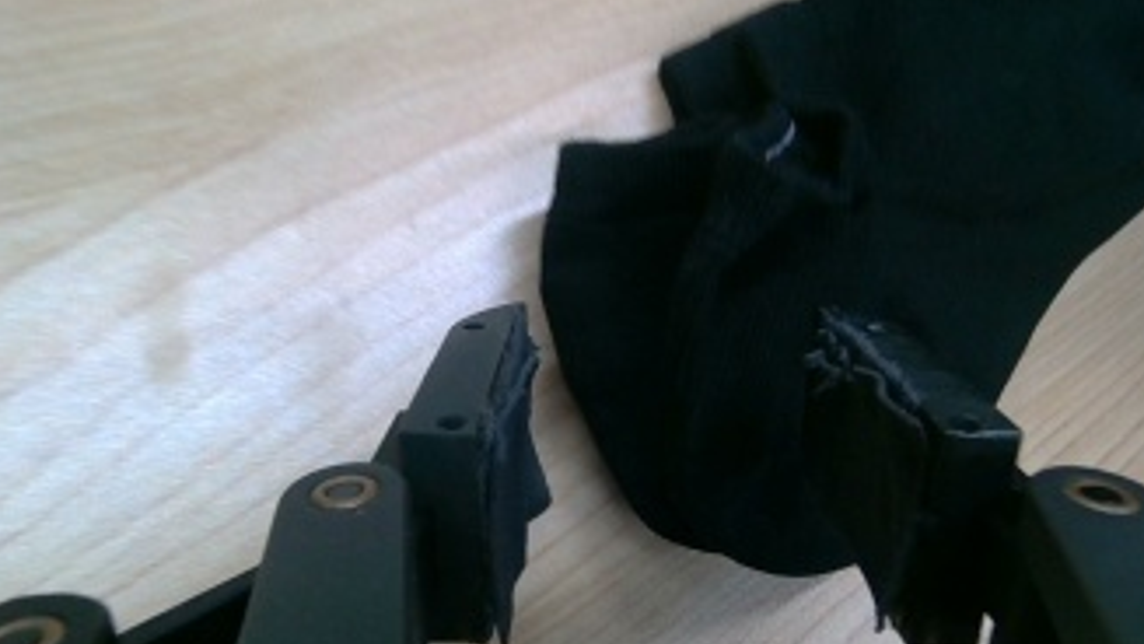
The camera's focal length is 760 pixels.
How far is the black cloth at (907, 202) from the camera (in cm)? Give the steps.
Actual size ≈ 9.0 cm
Edge pixels: (719, 33), (1037, 318)
Size in the image = √((1037 - 719)² + (318 - 33)²) = 427 px
Distance = focal length × actual size / size in the image = 760 × 9.0 / 427 = 16.0 cm
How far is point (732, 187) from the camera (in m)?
0.111
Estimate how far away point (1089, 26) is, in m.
0.175
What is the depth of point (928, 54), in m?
0.162
